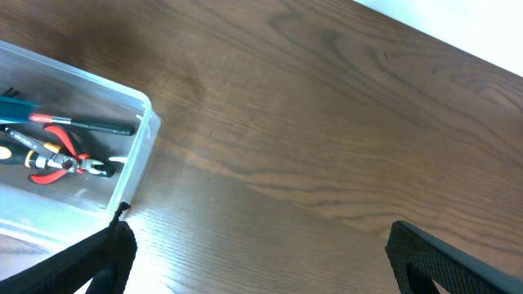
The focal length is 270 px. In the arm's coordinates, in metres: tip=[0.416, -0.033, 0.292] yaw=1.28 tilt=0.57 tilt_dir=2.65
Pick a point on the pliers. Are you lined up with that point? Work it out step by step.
Pliers: pixel (47, 155)
Going straight down, the gripper lands at: (234, 194)
Gap right in the picture ~ -0.244 m
Gap up in the picture ~ 0.052 m
Picture right, in the arm's axes = (cos(yaw), sin(yaw)) = (cos(1.28), sin(1.28)) = (0.287, 0.958)
Picture up, in the arm's axes = (-sin(yaw), cos(yaw)) = (-0.958, 0.287)
Move = gap right * picture right + gap up * picture up = -0.244 * (0.287, 0.958) + 0.052 * (-0.958, 0.287) = (-0.120, -0.219) m
Target = tip + move = (0.416, -0.033) + (-0.120, -0.219) = (0.296, -0.252) m
Length of the move = sqrt((-0.120)**2 + (-0.219)**2) = 0.250 m
Lined up (within 0.02 m)? 0.250 >= 0.02, so no
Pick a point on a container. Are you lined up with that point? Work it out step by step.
Container: pixel (53, 213)
Going straight down, the gripper lands at: (234, 194)
Gap right in the picture ~ -0.250 m
Gap up in the picture ~ -0.026 m
Picture right, in the arm's axes = (cos(yaw), sin(yaw)) = (cos(1.28), sin(1.28)) = (0.287, 0.958)
Picture up, in the arm's axes = (-sin(yaw), cos(yaw)) = (-0.958, 0.287)
Move = gap right * picture right + gap up * picture up = -0.250 * (0.287, 0.958) + (-0.026) * (-0.958, 0.287) = (-0.047, -0.247) m
Target = tip + move = (0.416, -0.033) + (-0.047, -0.247) = (0.369, -0.280) m
Length of the move = sqrt((-0.047)**2 + (-0.247)**2) = 0.251 m
Lined up (within 0.02 m)? 0.251 >= 0.02, so no
